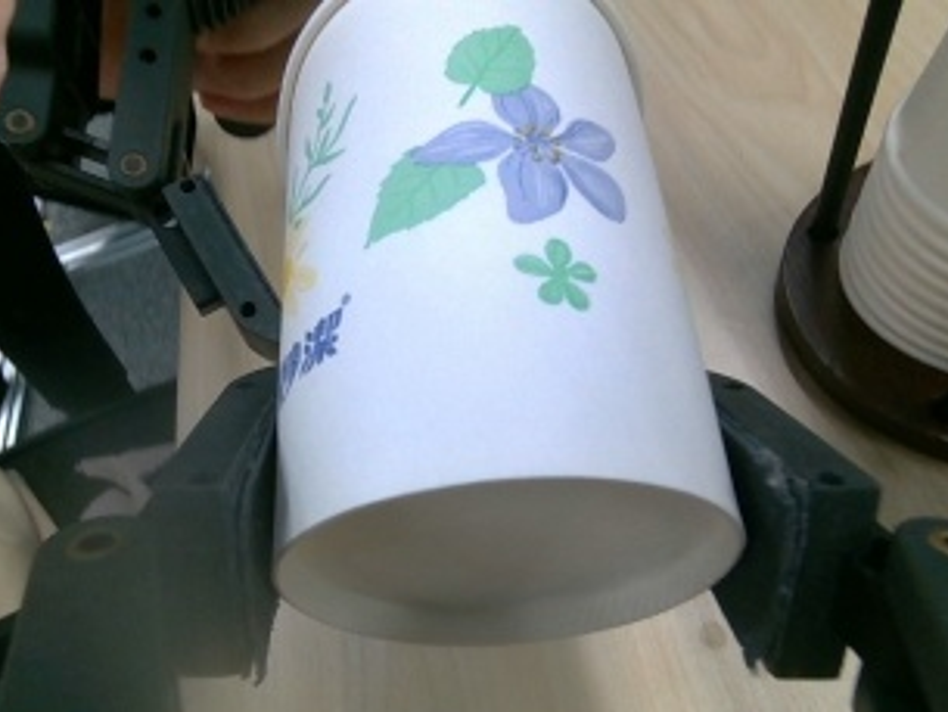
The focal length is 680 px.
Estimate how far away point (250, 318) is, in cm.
12.5
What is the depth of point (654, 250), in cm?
6.9
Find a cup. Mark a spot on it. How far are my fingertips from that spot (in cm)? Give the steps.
Where the fingertips would meet: at (474, 411), depth ≈ 11.2 cm
Cup: at (508, 511), depth ≈ 5.8 cm
Forward = object depth - fingertip depth = 5.8 - 11.2 = -5.4 cm
Right of the fingertips ≈ -0.1 cm
Down from the fingertips ≈ 0.5 cm
Total distance = √(forward² + right² + down²) = √((-5.4)² + (-0.1)² + 0.5²) = 5.4 cm
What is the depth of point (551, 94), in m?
0.073
